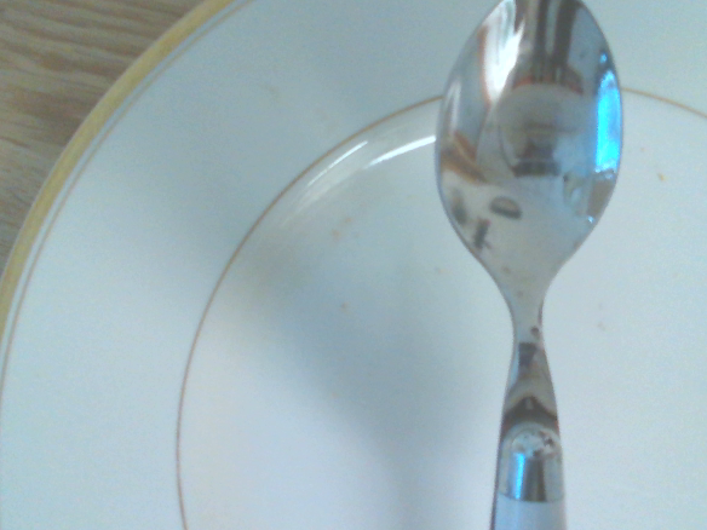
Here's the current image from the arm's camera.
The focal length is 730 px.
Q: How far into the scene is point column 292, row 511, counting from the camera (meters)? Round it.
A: Roughly 0.16 m from the viewpoint.
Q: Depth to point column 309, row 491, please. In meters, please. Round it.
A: Approximately 0.16 m.
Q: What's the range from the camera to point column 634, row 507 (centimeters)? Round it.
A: Estimated at 16 cm.
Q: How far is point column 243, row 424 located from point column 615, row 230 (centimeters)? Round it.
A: Estimated: 9 cm.
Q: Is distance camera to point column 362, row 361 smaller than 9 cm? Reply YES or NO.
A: NO
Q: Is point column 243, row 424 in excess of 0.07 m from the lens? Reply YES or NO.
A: YES
